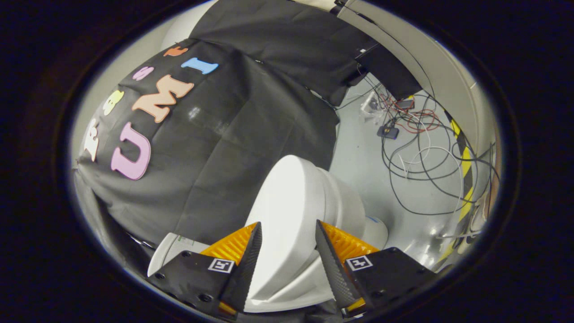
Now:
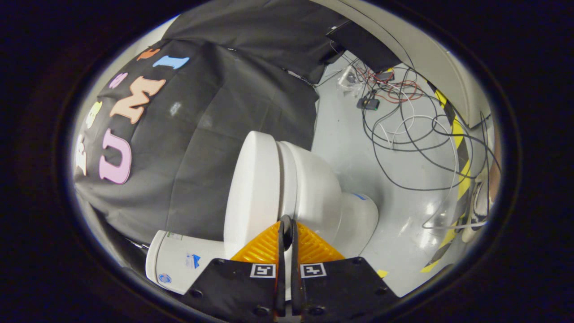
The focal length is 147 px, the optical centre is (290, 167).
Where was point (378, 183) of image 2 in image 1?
[390, 208]
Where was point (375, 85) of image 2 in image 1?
[395, 113]
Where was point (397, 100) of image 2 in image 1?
[415, 130]
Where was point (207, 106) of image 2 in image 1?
[233, 118]
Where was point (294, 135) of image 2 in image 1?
[315, 158]
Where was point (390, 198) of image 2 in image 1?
[400, 221]
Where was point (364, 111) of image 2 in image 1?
[384, 139]
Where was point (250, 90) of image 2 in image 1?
[276, 108]
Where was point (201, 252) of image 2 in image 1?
hidden
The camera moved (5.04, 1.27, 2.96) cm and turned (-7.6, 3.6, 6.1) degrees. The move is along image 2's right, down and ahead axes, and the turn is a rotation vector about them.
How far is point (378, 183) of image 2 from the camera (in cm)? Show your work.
Same point in image 1: (390, 208)
Lens distortion: too large to triangulate
Depth ≈ 41.2 cm
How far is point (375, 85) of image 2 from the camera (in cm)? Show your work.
Same point in image 1: (395, 113)
Lens distortion: too large to triangulate
Depth ≈ 47.1 cm
